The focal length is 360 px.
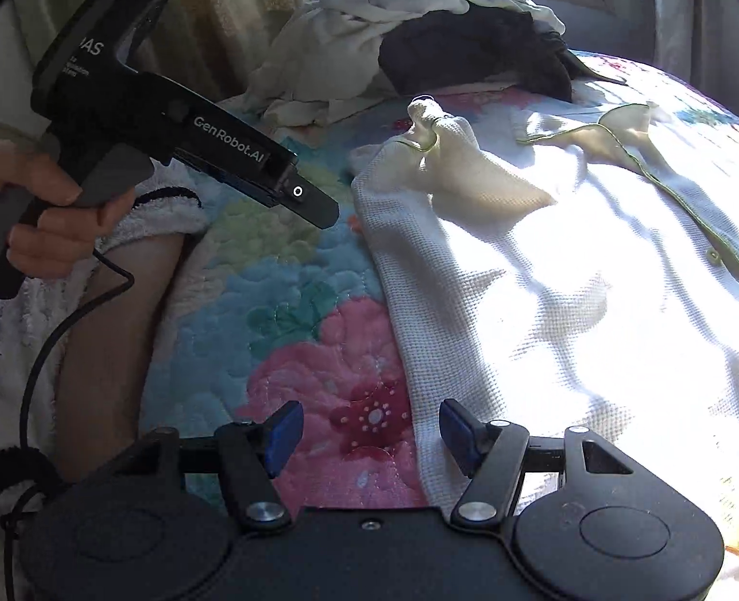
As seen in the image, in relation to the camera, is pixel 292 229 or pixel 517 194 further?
pixel 292 229

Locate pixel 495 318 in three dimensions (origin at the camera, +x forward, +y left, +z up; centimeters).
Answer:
(21.0, -7.7, -1.0)

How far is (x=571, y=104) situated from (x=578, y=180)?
0.798 feet

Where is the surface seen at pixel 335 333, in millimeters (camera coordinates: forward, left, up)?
(230, 22, -21)

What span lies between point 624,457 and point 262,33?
1004mm

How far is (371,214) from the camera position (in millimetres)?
294

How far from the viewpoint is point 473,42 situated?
437 mm

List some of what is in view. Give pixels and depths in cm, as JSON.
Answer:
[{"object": "shirt", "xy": [543, 305], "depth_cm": 20.8}]

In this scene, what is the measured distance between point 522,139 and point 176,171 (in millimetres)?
365

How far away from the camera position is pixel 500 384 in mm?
180

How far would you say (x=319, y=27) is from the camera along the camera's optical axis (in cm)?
41.2

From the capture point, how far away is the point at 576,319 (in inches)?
7.78

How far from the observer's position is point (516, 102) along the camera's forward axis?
1.421 ft

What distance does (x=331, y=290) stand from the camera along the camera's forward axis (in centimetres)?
25.3

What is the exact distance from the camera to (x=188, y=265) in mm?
309

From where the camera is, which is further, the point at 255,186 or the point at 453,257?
the point at 453,257

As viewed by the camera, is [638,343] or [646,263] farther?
[646,263]

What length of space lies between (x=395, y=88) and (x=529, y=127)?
22.7cm
